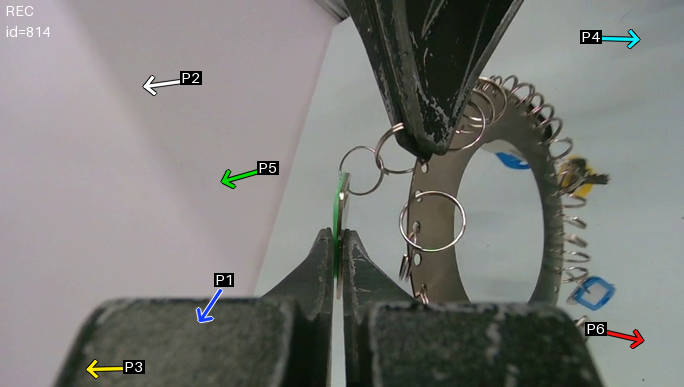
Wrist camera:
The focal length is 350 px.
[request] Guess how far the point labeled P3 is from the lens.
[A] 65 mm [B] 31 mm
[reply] [B] 31 mm
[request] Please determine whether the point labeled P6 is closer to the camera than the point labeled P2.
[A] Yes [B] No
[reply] [A] Yes
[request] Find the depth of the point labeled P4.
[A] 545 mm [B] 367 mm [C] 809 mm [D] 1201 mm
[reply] [B] 367 mm
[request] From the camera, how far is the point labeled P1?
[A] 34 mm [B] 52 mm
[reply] [A] 34 mm
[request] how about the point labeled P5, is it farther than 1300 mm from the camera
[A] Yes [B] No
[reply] [B] No
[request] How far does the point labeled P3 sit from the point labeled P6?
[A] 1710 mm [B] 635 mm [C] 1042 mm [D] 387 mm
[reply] [D] 387 mm
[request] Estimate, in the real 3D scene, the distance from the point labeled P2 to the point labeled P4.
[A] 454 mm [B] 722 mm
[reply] [B] 722 mm
